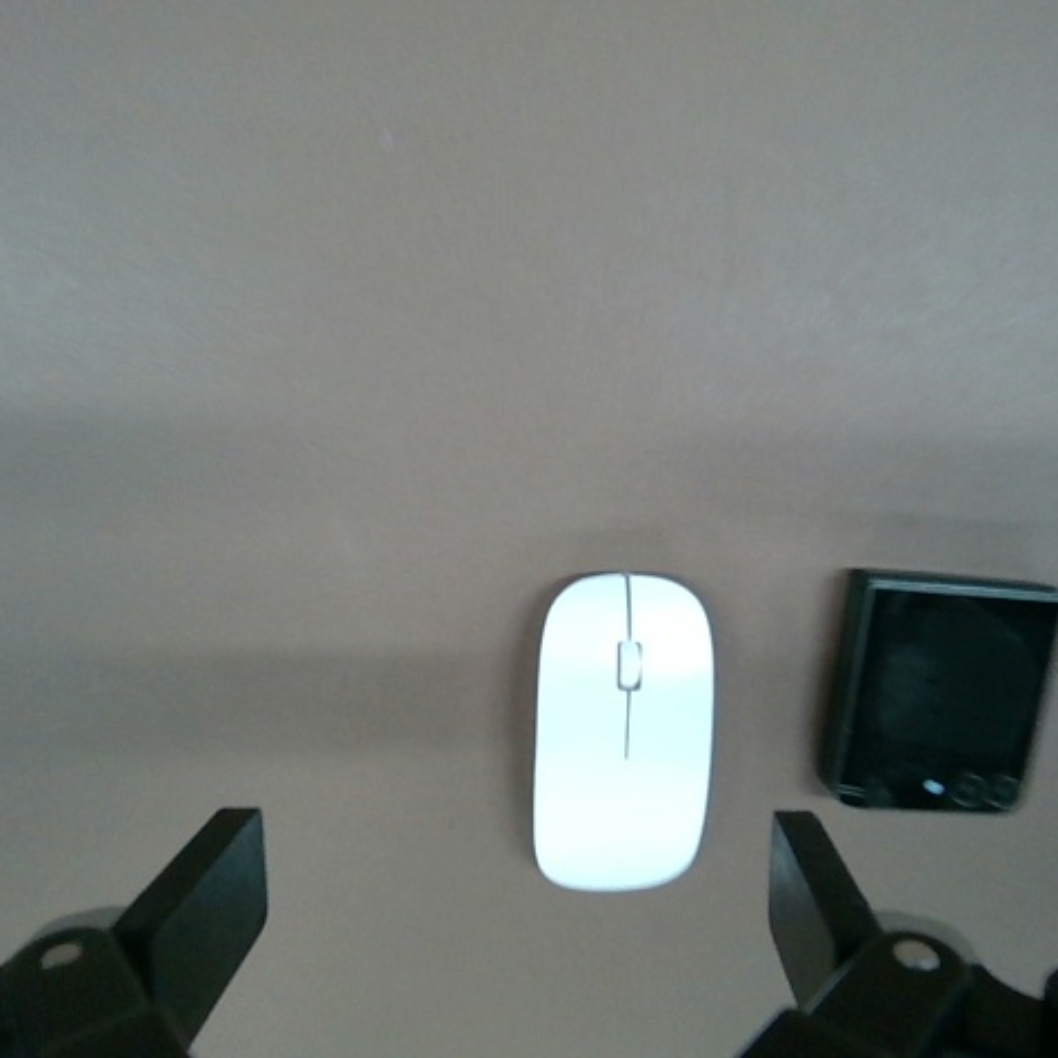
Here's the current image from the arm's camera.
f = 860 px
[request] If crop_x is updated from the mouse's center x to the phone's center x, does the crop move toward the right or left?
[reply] Right
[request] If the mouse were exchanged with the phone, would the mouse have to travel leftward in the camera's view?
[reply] No
